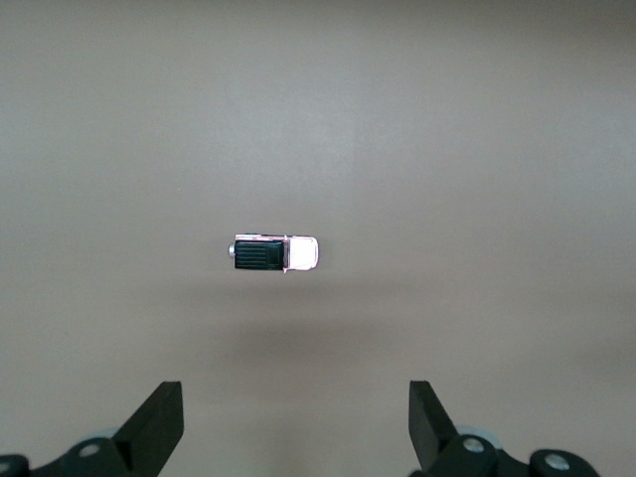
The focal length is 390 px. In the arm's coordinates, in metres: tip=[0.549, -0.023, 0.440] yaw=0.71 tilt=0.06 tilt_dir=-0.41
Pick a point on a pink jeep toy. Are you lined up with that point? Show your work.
Pink jeep toy: pixel (275, 253)
Where the gripper would land: (306, 243)
Gap right in the image ≈ -0.044 m
Gap up in the image ≈ -0.012 m
Image right, in the arm's axes = (cos(yaw), sin(yaw)) = (cos(0.71), sin(0.71)) = (0.758, 0.652)
Image up, in the arm's axes = (-sin(yaw), cos(yaw)) = (-0.652, 0.758)
Move = gap right · image right + gap up · image up = -0.044 · (0.758, 0.652) + (-0.012) · (-0.652, 0.758) = (-0.026, -0.038) m
Target = tip + move = (0.549, -0.023) + (-0.026, -0.038) = (0.523, -0.061) m
Distance to move = √((-0.026)² + (-0.038)²) = 0.046 m
Lined up (within 0.02 m)? 0.046 ≥ 0.02, so no
